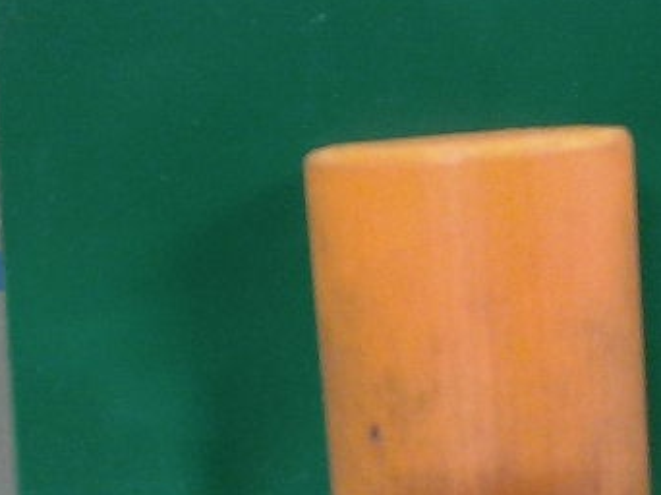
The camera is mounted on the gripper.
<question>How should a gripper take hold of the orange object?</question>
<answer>Grip it gently across its sides.</answer>
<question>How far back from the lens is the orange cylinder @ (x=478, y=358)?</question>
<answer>11.7 cm</answer>
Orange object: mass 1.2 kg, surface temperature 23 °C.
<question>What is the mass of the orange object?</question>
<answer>The orange object has a mass of 1.2 kg.</answer>
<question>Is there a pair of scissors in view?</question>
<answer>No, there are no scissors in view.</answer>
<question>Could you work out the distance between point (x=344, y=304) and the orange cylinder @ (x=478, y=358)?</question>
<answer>2.0 cm</answer>
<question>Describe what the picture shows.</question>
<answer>An orange, cylinder-like object with a small dark mark on its side sits against a green surface, with its lower end out of view.</answer>
